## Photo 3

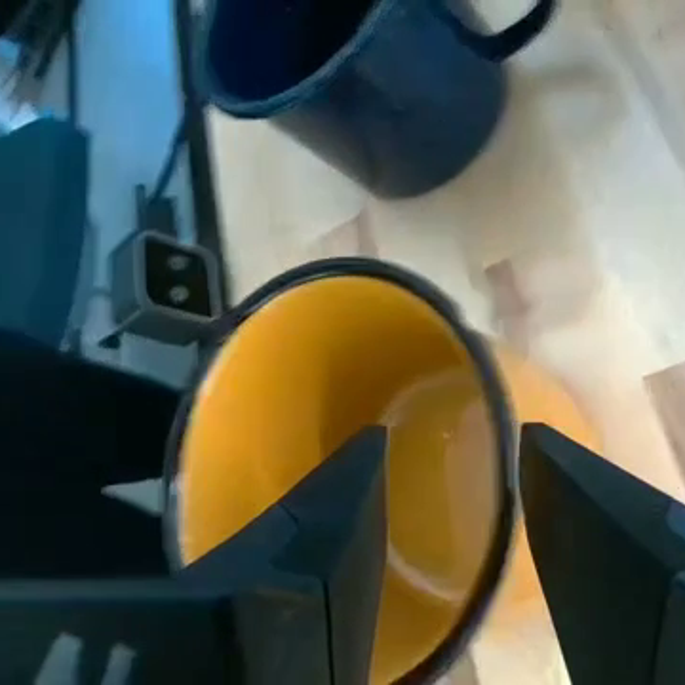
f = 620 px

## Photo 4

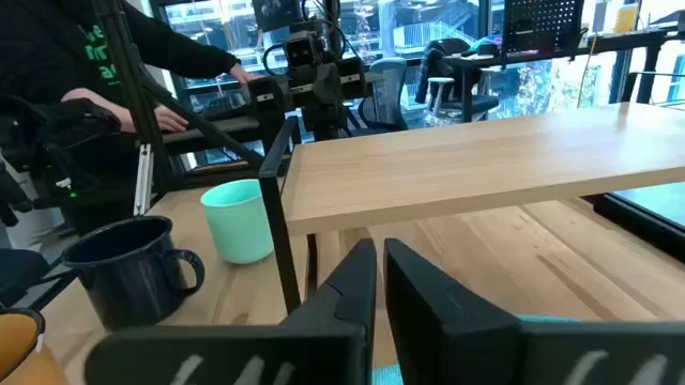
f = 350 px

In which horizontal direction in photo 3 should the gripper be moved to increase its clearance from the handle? Left
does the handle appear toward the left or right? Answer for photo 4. Left
